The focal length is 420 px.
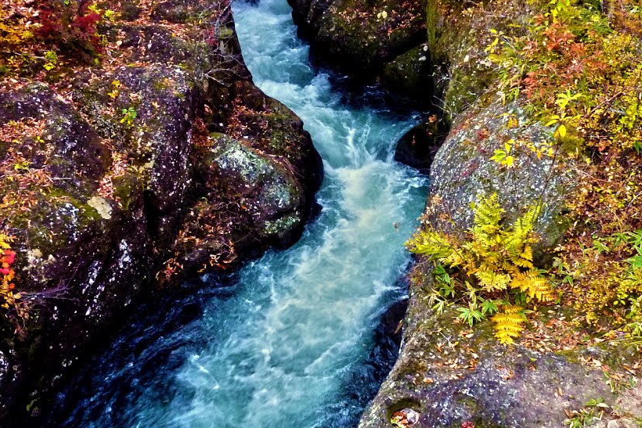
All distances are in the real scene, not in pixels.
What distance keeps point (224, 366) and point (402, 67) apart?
946cm

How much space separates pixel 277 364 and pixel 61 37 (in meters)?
7.91

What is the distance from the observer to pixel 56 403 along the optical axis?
7335mm

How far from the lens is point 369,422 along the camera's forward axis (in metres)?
5.30

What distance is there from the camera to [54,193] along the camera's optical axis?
7.10 m

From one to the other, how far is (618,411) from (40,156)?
8.88 meters

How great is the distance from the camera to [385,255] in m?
9.79

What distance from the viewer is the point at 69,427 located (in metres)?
7.40

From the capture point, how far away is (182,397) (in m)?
7.85

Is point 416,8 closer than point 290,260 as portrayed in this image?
No

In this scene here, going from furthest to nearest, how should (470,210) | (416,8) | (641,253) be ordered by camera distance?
(416,8)
(470,210)
(641,253)

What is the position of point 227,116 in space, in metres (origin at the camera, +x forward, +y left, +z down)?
(10.50, 2.27, -2.39)

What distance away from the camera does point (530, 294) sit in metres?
5.34

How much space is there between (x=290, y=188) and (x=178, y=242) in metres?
2.63

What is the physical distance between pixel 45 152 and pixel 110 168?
99cm

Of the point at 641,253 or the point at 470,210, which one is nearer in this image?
the point at 641,253

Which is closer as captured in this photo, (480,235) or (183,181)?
(480,235)

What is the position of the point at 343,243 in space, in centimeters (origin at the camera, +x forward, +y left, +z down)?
(1021, -55, 71)

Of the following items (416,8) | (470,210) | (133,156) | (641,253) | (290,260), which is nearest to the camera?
(641,253)

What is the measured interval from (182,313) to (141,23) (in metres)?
6.90

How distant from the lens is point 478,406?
4926mm

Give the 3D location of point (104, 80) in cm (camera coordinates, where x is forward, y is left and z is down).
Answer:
(880, 437, -271)

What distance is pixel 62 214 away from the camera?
7.00 meters
